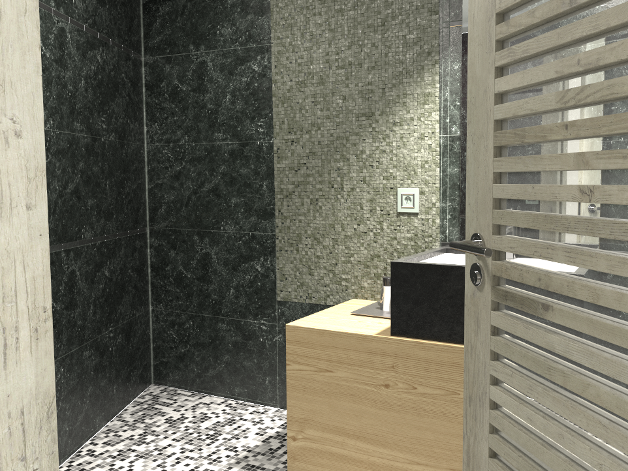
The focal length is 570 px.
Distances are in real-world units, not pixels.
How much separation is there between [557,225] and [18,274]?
0.95m

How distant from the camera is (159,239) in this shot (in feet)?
13.2

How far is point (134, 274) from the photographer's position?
3853mm

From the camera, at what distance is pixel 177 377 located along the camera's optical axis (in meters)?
4.02

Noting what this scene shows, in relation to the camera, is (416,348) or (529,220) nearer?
(529,220)

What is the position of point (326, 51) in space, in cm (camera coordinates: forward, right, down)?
(319, 7, -103)

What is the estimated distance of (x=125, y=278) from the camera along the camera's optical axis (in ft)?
12.2

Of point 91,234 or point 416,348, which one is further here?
point 91,234

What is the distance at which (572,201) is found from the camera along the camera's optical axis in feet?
3.60

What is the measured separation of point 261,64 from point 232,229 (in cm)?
101

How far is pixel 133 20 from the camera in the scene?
381 cm

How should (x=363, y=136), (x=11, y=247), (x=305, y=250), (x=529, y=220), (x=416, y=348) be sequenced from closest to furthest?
(x=11, y=247) < (x=529, y=220) < (x=416, y=348) < (x=363, y=136) < (x=305, y=250)

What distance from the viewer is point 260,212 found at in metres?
3.54

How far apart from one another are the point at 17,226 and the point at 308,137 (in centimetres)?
260

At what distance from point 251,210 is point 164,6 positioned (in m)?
1.45

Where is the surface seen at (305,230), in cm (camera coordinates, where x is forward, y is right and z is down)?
(337, -4, -3)

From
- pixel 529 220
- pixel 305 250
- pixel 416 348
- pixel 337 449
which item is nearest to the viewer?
pixel 529 220

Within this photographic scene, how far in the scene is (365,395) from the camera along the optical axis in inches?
98.5

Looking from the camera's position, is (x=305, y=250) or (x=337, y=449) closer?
(x=337, y=449)

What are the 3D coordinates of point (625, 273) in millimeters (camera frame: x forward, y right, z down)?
(963, 562, 69)

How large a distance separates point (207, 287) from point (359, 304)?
1170 mm

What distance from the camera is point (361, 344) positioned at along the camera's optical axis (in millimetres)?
2491

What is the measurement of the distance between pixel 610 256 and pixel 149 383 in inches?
144
